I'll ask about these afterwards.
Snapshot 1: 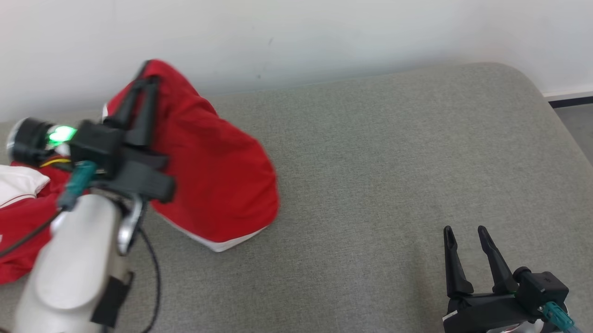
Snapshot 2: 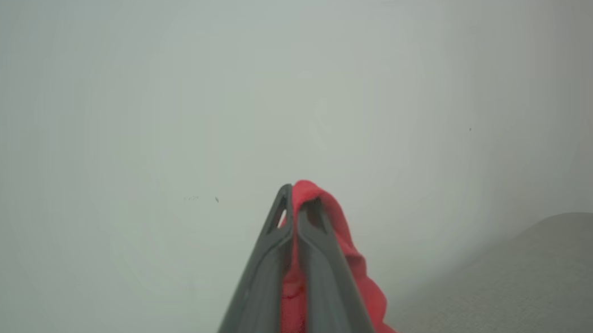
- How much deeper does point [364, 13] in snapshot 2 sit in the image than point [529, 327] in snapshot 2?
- 8.9 inches
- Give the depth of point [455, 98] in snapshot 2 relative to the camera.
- 24.4 inches
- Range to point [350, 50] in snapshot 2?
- 21.2 inches
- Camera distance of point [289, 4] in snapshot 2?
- 19.7 inches
